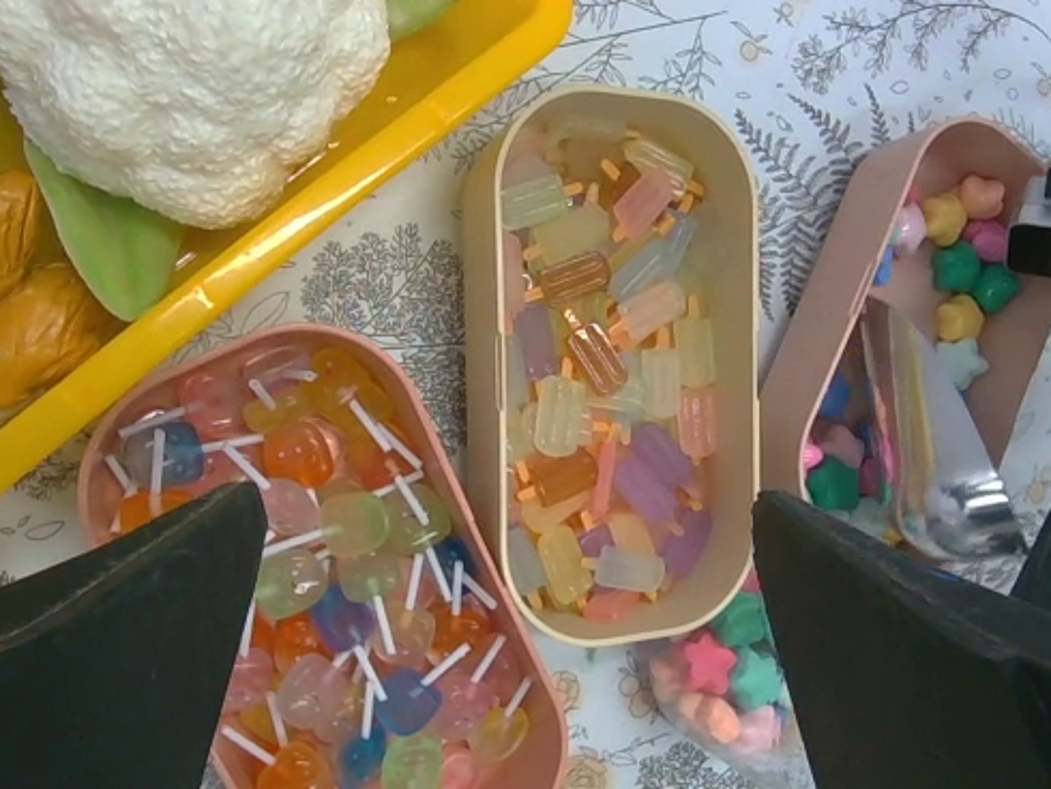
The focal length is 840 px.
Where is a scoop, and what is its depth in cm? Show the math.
Position in the image: (951, 507)
Edges: (870, 298), (970, 558)
Span in pixels = √((970 − 870)² + (558 − 298)²) = 279 px
Actual span ≈ 10.4 cm
Depth = focal length × actual span ÷ span in pixels = 840 × 10.4 ÷ 279 = 31.3 cm
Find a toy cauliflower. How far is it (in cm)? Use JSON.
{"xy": [179, 35], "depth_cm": 19.4}
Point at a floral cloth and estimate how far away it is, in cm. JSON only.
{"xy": [837, 13], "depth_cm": 36.6}
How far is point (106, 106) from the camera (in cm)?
20.1
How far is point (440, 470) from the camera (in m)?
0.269
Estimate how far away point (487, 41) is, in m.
0.275
